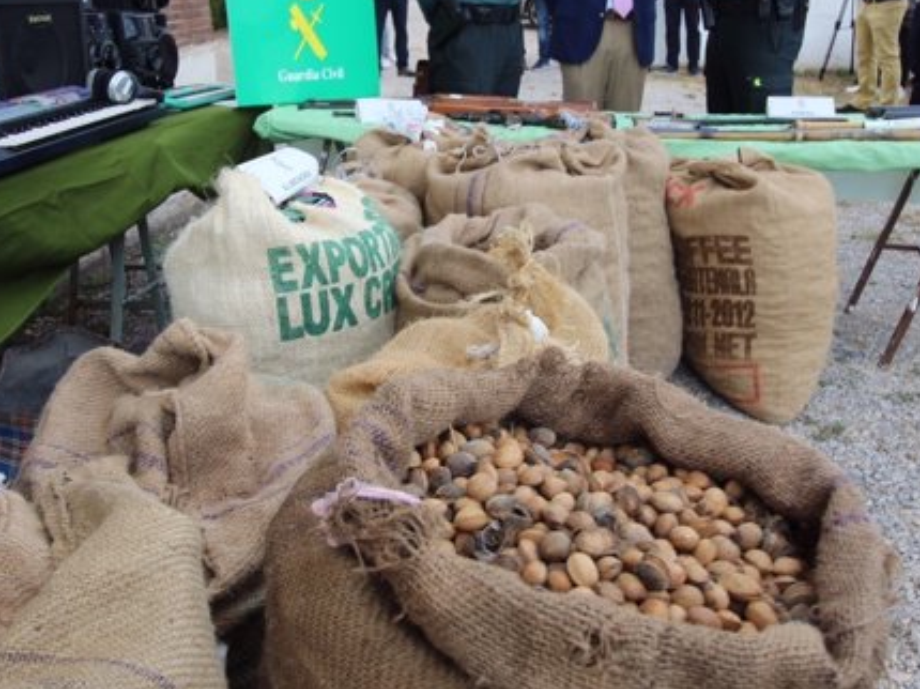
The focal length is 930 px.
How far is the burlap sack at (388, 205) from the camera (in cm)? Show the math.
Edge pixels: (356, 175), (409, 239)
Physical size ≈ 21.6 cm
Size in the image = √((409 − 356)² + (239 − 175)²) = 83 px
Depth = focal length × physical size ÷ size in the image = 930 × 21.6 ÷ 83 = 242.0 cm
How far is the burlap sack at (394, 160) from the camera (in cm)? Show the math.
Edge pixels: (348, 148), (427, 185)
Physical size ≈ 25.0 cm
Size in the image = √((427 − 348)² + (185 − 148)²) = 87 px
Depth = focal length × physical size ÷ size in the image = 930 × 25.0 ÷ 87 = 267.2 cm
